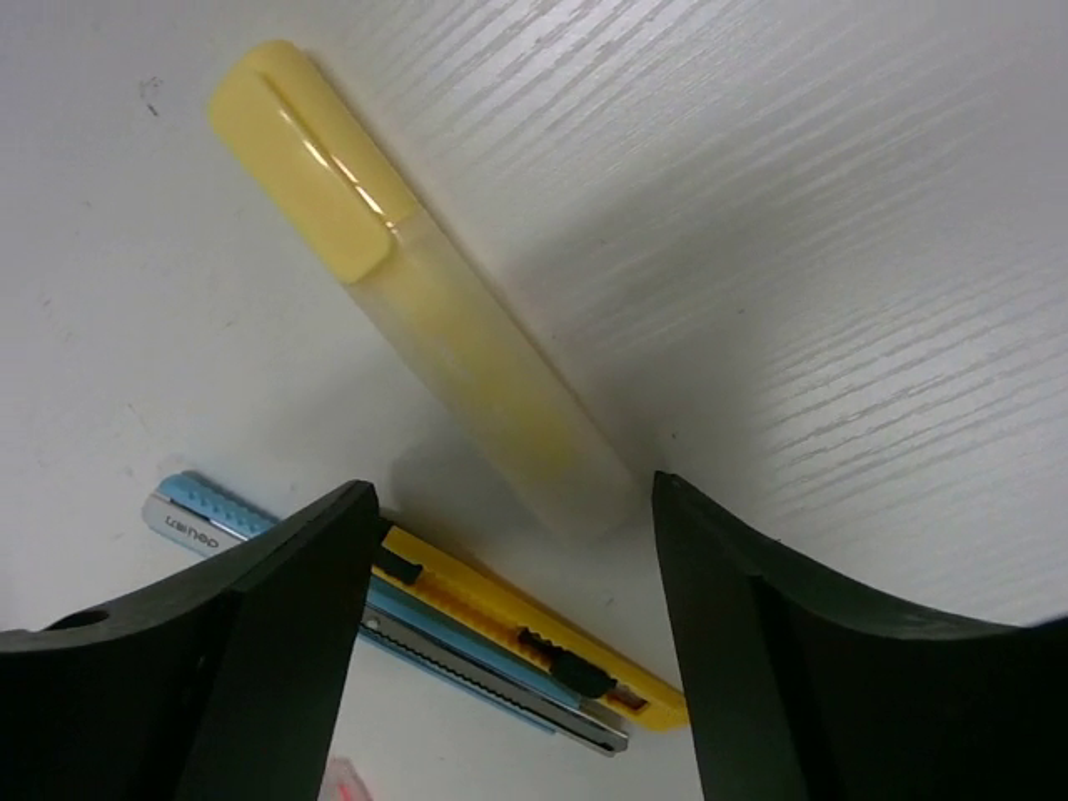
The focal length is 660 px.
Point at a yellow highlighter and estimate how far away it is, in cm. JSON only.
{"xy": [287, 125], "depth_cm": 12.5}
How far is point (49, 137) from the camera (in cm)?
14.5
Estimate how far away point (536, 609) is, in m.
0.168
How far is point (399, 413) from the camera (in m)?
0.157
